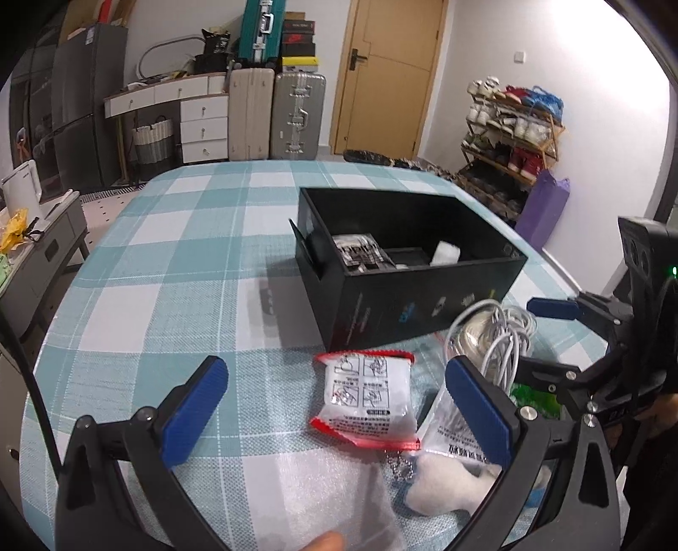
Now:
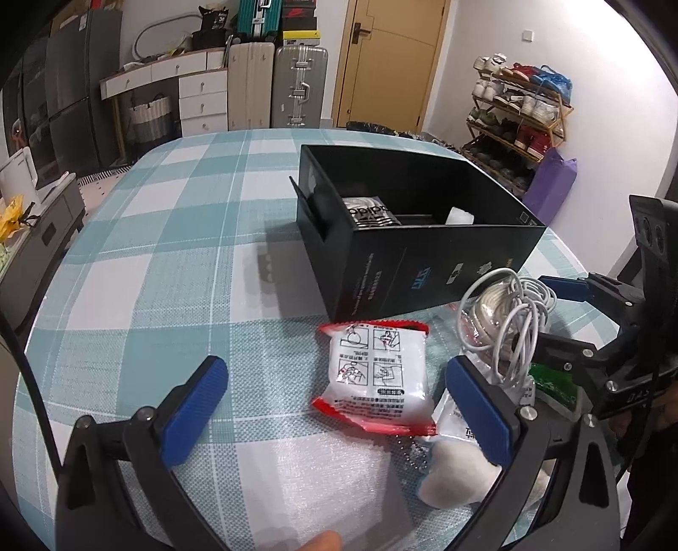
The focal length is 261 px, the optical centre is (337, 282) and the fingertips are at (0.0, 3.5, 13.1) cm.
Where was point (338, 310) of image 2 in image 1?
[332, 341]
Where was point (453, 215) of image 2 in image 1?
[440, 250]
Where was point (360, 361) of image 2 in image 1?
[351, 385]
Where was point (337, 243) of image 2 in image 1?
[331, 282]
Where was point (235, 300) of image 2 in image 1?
[240, 330]
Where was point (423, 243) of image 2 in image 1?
[408, 282]
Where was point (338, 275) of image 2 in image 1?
[332, 310]
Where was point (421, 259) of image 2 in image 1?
[407, 295]
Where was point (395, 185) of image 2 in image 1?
[387, 222]
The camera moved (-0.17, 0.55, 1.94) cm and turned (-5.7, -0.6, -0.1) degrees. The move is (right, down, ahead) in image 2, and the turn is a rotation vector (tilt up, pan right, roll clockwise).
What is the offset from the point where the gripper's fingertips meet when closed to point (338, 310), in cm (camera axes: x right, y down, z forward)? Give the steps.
In image 1: (332, 341)
Lens distortion: small
Without the rotation = (332, 341) rotated by (5.7, 0.6, 0.1) degrees = (335, 314)
Parallax in y = 314 - 310 = 4 px, too small to triangulate
Depth by eye ≈ 14.5 cm
Right of the camera = (x - centre x) * depth / focal length = (338 - 337) * 14.5 / 261 = 0.1 cm
Down from the camera = (y - centre y) * depth / focal length = (310 - 282) * 14.5 / 261 = 1.6 cm
From the fingertips = (right, down, depth) - fingertips = (0.1, 1.6, 14.5) - (0.0, 3.5, 13.1) = (0.1, -1.9, 1.4) cm
Between the fingers? no
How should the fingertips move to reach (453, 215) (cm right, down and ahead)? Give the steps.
In image 1: (440, 250)
Lens distortion: small
Without the rotation = (440, 250) rotated by (5.7, 0.6, 0.1) degrees = (445, 223)
Parallax in x = 445 - 453 = -8 px, too small to triangulate
Depth by eye ≈ 20.5 cm
Right of the camera ≈ 10.0 cm
Down from the camera ≈ -5.7 cm
From the fingertips = (right, down, depth) - fingertips = (10.0, -5.7, 20.5) - (0.0, 3.5, 13.1) = (10.0, -9.2, 7.4) cm
Between the fingers? no
